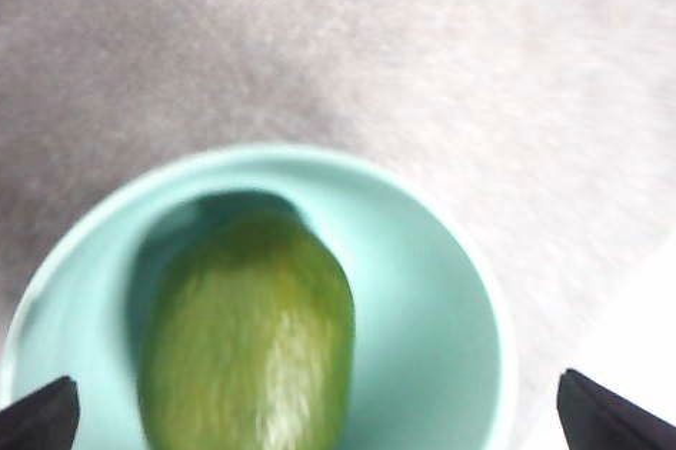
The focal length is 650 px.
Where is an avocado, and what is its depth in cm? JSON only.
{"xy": [246, 362], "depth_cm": 16.0}
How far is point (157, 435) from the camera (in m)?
0.16
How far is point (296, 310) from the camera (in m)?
0.16
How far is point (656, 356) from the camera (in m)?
0.24
